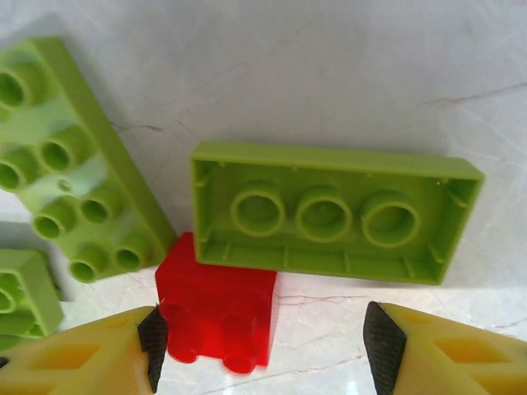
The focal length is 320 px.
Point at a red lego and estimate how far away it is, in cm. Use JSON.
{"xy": [216, 309], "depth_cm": 8.6}
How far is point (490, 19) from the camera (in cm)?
6.5
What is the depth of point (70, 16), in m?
0.073
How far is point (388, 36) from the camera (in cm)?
6.9
